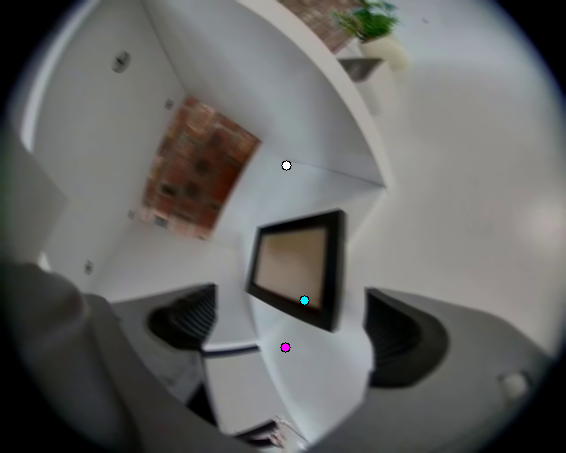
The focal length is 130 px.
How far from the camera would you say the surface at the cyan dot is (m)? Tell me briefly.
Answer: It's roughly 0.127 meters from the lens.
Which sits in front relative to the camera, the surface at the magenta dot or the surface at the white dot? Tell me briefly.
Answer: The surface at the magenta dot, I think.
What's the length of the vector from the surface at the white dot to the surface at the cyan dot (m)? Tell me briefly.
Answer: approx 0.250 meters
